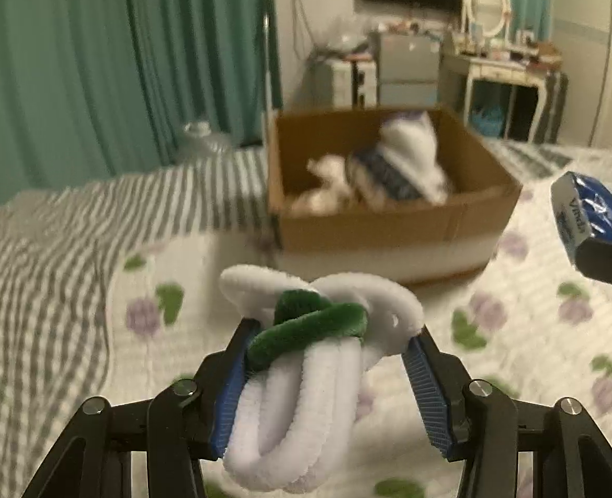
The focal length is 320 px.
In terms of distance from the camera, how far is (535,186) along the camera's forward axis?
15.65 inches

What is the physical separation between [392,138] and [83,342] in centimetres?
37.7

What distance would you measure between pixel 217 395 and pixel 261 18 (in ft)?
7.249

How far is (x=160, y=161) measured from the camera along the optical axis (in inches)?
79.40

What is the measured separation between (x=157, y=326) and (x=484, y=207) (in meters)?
0.312

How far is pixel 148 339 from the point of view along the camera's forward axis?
278mm

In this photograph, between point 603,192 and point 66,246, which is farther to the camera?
point 66,246

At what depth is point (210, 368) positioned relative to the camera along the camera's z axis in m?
0.083

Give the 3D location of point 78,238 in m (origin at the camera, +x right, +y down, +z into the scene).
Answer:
(-0.318, -0.013, 0.368)

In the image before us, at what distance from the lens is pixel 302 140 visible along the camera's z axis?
1.215 feet

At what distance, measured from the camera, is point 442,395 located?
69mm

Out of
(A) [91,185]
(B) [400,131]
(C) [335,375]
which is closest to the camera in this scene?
(C) [335,375]

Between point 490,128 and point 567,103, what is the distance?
36.75 inches

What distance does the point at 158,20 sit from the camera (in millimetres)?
1492

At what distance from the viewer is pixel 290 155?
15.03 inches

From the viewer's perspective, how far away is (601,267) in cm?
10.1

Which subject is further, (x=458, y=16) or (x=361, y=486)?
(x=458, y=16)

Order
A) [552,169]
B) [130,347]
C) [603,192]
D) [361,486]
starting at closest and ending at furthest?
[603,192] → [361,486] → [130,347] → [552,169]

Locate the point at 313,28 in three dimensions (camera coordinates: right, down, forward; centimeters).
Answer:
(2.0, -138.0, 168.5)

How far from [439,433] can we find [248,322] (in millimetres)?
68

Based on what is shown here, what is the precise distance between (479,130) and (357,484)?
218.6 centimetres

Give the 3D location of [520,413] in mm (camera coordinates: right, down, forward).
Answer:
(52, 41, 59)

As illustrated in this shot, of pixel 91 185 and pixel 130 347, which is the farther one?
pixel 91 185
